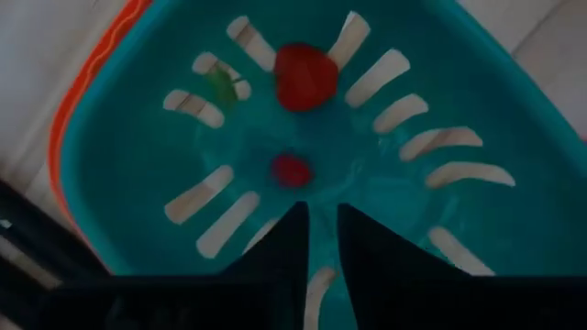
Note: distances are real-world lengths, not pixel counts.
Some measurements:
Report the point-to-point distance between the spot at pixel x=169, y=86 and the spot at pixel x=160, y=157. -> approx. 4.1 cm
Distance of the spot at pixel x=31, y=215 from the lens? -> approx. 22.1 cm
Looking at this photo, what's the depth of the spot at pixel x=192, y=70? -> approx. 15.8 cm
distance from camera to the spot at pixel x=29, y=267? -> approx. 22.6 cm
